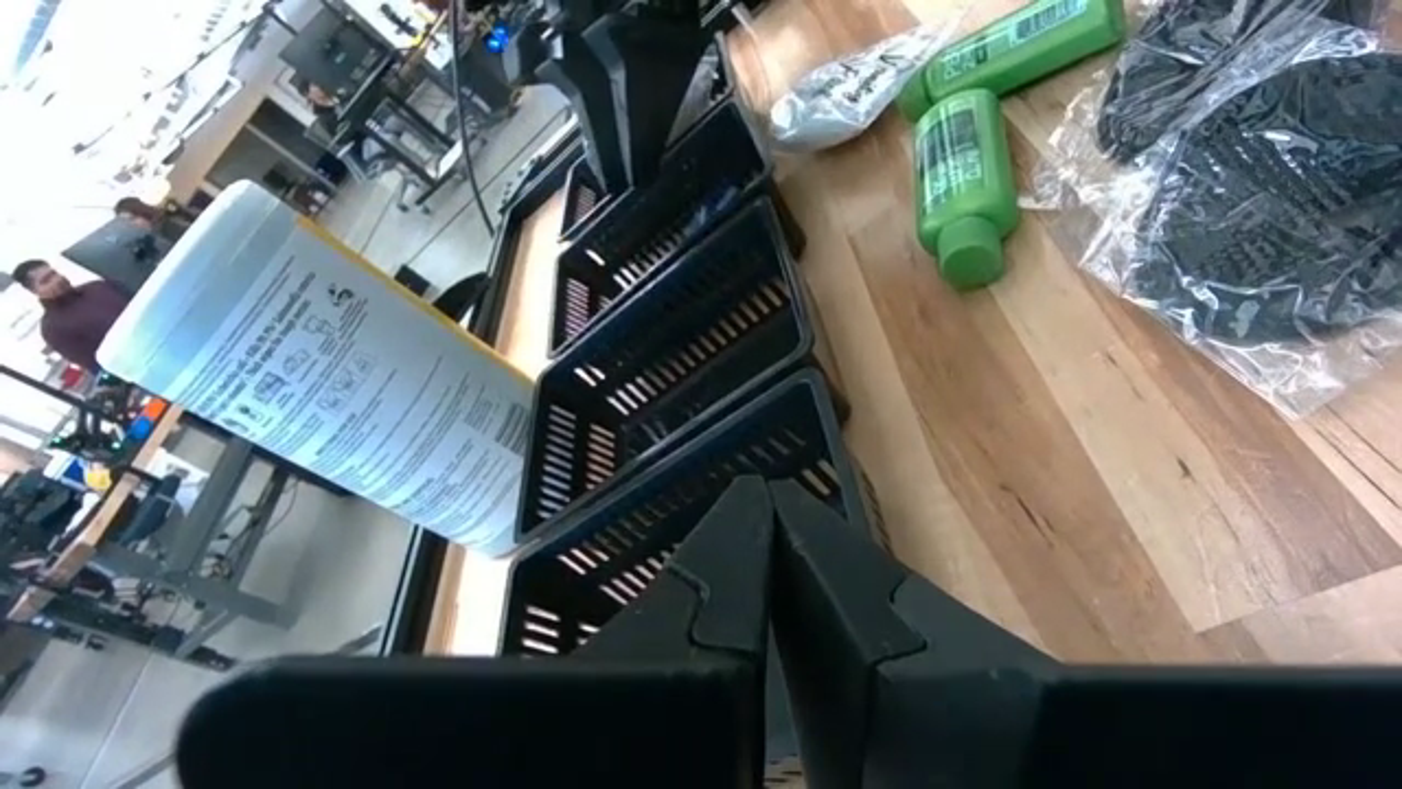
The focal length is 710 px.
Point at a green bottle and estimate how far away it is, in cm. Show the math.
Pixel: (967, 187)
Opposite edges: (916, 196), (1015, 183)
Apparent span = √((1015 - 916)² + (196 - 183)²) = 100 px
Physical span ≈ 3.8 cm
Depth = focal length × physical span / apparent span = 710 × 3.8 / 100 = 27.0 cm
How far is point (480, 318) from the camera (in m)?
0.624
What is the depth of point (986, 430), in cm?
23.7
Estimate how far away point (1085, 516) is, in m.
0.199
